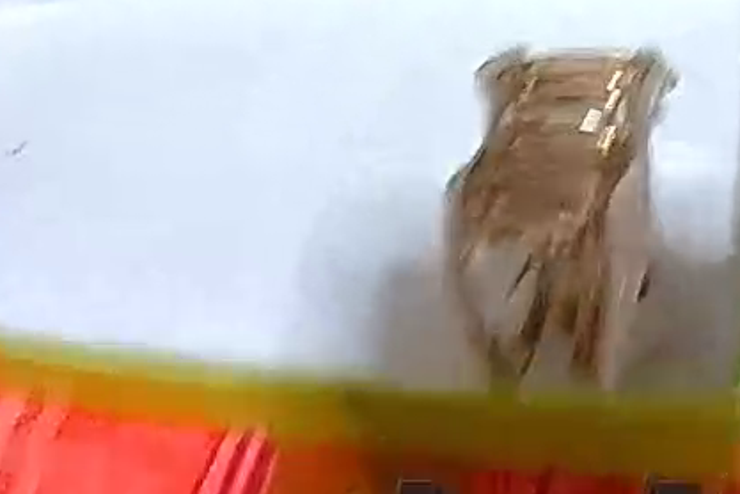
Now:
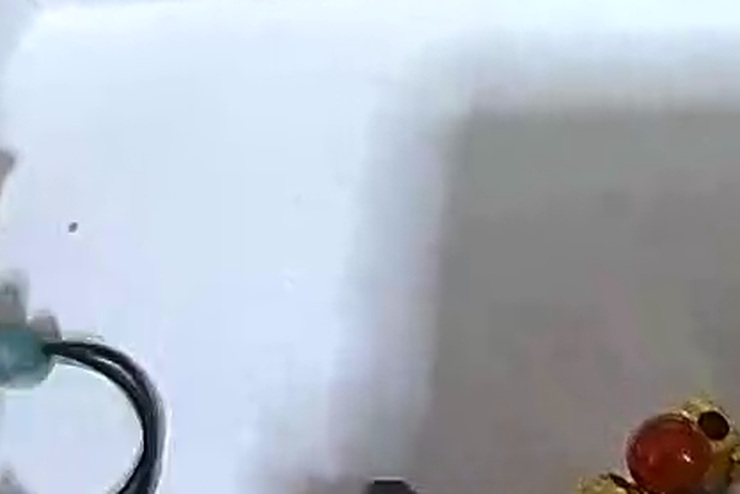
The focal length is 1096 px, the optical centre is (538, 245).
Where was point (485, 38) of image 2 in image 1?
[323, 11]
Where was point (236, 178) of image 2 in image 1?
[144, 108]
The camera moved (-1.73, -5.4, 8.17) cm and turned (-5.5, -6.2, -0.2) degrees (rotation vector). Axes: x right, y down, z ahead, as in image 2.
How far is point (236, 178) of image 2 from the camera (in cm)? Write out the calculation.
Match in image 1: (144, 108)
Lens distortion: too large to triangulate
Depth by eye ~ 21.8 cm
